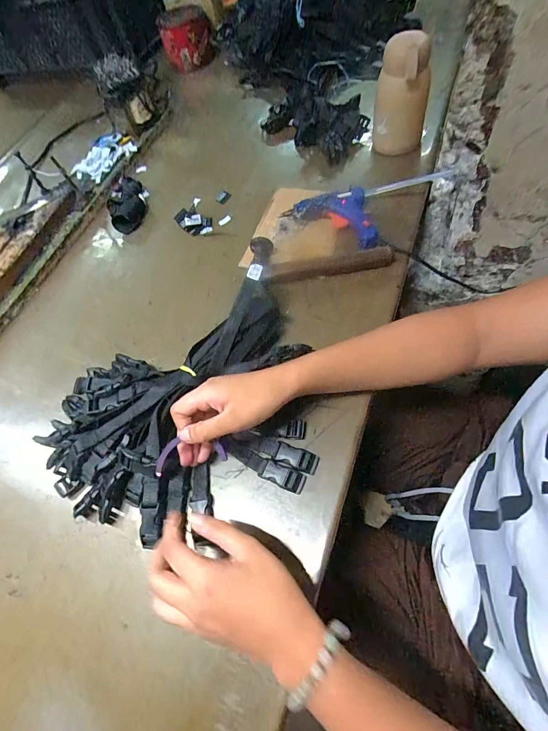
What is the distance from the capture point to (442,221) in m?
0.551

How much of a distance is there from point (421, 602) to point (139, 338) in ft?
1.626

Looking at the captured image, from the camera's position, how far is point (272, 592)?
262 mm

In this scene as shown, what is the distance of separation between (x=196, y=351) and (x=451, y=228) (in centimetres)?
42.0

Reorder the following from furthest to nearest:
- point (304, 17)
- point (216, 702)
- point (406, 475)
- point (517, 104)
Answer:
point (304, 17)
point (406, 475)
point (517, 104)
point (216, 702)

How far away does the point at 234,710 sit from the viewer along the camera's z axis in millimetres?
291

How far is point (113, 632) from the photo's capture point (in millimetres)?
337

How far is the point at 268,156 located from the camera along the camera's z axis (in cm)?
64.9

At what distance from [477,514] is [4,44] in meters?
1.389

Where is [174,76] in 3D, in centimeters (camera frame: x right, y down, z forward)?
(-24.6, -71.3, 87.3)

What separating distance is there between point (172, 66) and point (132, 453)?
958mm

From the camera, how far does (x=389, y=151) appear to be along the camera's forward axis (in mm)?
581

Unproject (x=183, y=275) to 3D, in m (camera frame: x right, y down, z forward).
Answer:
(-0.138, -0.136, 0.537)

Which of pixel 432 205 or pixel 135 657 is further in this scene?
pixel 432 205

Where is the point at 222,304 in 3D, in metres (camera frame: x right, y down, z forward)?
(-0.073, -0.085, 0.497)

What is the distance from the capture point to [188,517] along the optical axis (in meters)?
0.306

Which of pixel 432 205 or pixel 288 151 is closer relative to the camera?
pixel 432 205

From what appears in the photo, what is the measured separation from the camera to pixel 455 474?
18.75 inches

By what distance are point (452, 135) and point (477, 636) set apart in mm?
528

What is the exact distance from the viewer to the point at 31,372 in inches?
18.96

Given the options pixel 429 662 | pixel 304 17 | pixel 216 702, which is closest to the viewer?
pixel 216 702

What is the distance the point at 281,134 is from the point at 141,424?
58.3cm

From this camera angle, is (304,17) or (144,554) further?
(304,17)
